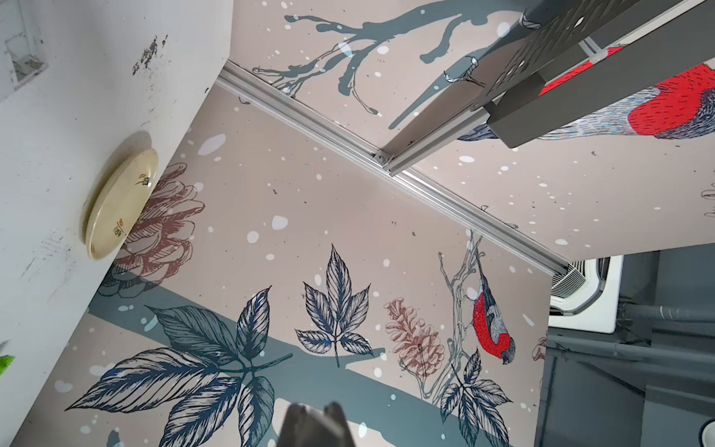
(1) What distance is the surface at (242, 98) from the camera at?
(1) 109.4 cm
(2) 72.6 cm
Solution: (2) 72.6 cm
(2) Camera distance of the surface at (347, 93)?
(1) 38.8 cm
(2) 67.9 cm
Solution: (2) 67.9 cm
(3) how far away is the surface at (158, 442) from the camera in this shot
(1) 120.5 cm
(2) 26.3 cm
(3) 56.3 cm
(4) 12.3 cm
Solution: (3) 56.3 cm
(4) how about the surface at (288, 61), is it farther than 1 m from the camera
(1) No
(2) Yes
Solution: (1) No
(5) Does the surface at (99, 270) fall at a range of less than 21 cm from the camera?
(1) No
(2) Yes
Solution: (1) No
